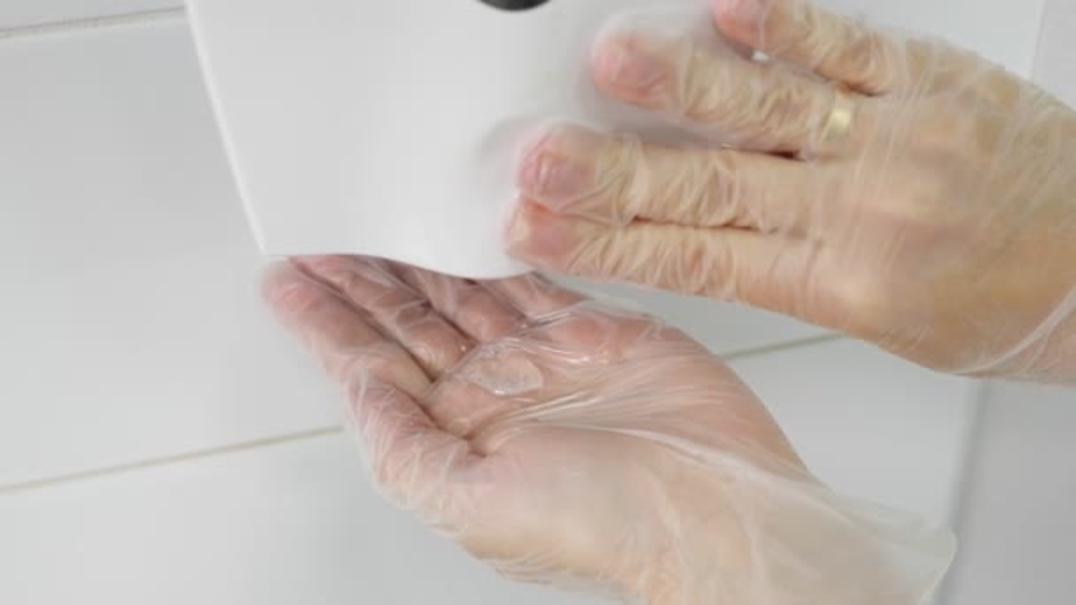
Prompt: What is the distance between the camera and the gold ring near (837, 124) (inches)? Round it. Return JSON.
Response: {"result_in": 18}

